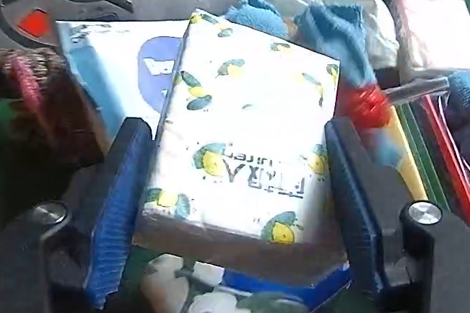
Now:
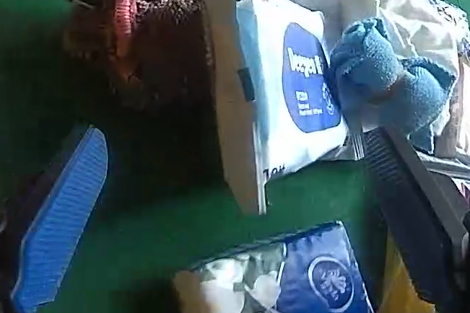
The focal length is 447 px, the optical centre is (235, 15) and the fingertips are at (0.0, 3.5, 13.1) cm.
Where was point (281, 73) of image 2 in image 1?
[137, 83]
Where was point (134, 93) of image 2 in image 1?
[62, 149]
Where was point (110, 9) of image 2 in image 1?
[22, 92]
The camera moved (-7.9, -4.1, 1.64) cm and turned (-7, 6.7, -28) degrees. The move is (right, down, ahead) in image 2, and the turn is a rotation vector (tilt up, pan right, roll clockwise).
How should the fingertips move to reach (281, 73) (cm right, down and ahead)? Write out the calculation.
Same point in image 1: (137, 83)
Lens distortion: small
Corrected for the turn = (137, 83) rotated by (7, -6.7, 28) degrees = (75, -37)
Parallax in x = 75 - 281 = -206 px
Pixels from centre = 75 - 235 = -160 px
Depth = (focal length · move right - pixels from centre · move ahead) / parallax = (447 · (-7.9) - (-160) · 1.64) / (-206) = (-3531.3 - (-262.4)) / (-206) = -3268.9 / (-206) = 15.9 cm
Right of the camera = (x - centre x) · depth / focal length = (281 - 235) · 15.9 / 447 = 1.6 cm
Down from the camera = (y - centre y) · depth / focal length = (73 - 15) · 15.9 / 447 = 2.1 cm
Offset = (right, down, depth) - fingertips = (1.6, 2.1, 15.9) - (0.0, 3.5, 13.1) = (1.6, -1.4, 2.8) cm
Would the fingertips close on that exact spot? no
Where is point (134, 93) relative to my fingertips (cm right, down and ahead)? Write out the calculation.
Same point in image 1: (62, 149)
Lens distortion: too large to triangulate
Estimated depth ≈ 17.3 cm
Right of the camera = (x - centre x) · depth / focal length = (134 - 235) · 17.3 / 447 = -3.9 cm
Down from the camera = (y - centre y) · depth / focal length = (93 - 15) · 17.3 / 447 = 3.0 cm
Offset = (right, down, depth) - fingertips = (-3.9, 3.0, 17.3) - (0.0, 3.5, 13.1) = (-3.9, -0.5, 4.2) cm
Would the fingertips close on that exact spot? no
